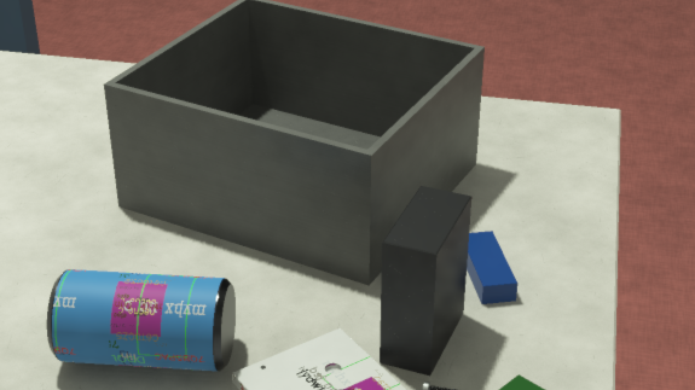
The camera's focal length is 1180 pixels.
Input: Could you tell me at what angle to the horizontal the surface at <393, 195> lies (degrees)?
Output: 90°.
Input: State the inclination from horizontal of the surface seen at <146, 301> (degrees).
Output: 28°.
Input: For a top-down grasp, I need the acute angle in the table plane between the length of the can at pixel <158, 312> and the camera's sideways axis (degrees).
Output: 5°.
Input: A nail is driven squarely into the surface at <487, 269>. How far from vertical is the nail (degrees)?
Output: 0°.
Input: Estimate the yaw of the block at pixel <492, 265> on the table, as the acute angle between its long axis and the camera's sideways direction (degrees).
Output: 81°.
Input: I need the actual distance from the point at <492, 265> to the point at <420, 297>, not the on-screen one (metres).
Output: 0.137 m.
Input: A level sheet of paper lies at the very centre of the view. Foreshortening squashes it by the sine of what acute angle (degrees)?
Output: 32°.
